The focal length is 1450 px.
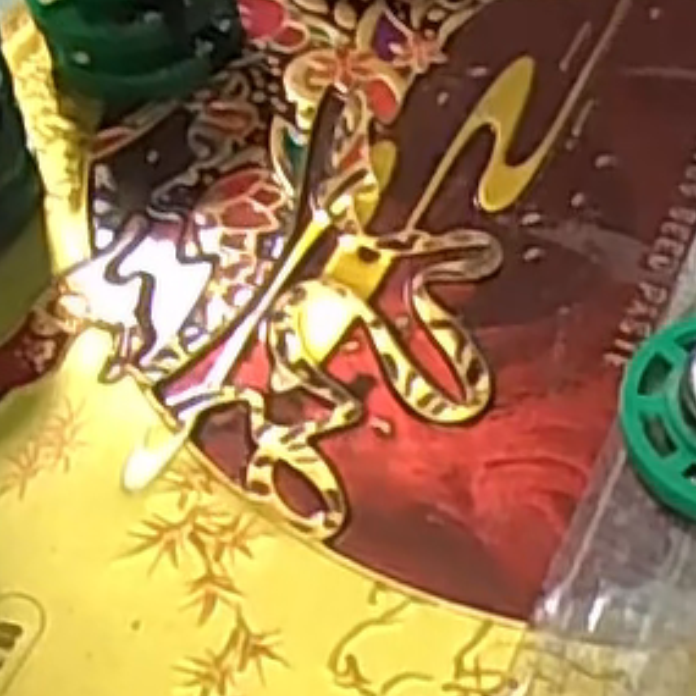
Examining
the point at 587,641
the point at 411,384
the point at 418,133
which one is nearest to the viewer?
the point at 587,641

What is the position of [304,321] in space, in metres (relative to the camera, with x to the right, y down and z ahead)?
(-0.005, -0.003, 0.182)

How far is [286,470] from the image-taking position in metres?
0.17

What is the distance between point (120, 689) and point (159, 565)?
1.5 centimetres

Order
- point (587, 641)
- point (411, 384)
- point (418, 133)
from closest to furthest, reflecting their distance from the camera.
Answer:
point (587, 641) → point (411, 384) → point (418, 133)

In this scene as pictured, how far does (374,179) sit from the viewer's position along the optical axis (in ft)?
0.64

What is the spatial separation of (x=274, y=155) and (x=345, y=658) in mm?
76

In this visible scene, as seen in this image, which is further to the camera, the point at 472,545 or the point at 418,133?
the point at 418,133

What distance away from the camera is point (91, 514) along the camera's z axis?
166 mm

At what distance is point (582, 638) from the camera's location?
152mm

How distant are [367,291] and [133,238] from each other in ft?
0.11

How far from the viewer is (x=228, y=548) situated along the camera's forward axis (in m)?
0.16

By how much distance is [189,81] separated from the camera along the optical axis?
208mm

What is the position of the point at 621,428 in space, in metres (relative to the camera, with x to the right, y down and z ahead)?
(0.031, 0.009, 0.165)

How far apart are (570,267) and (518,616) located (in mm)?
49

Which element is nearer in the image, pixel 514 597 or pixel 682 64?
pixel 514 597

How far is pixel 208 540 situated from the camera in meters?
0.16

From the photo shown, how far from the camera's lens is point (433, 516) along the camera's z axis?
0.534 ft

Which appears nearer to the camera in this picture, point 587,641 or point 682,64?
point 587,641

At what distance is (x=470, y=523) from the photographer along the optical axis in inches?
6.38

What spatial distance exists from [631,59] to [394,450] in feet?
0.25

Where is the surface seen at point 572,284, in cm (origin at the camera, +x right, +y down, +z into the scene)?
(2.8, -0.8, 18.2)
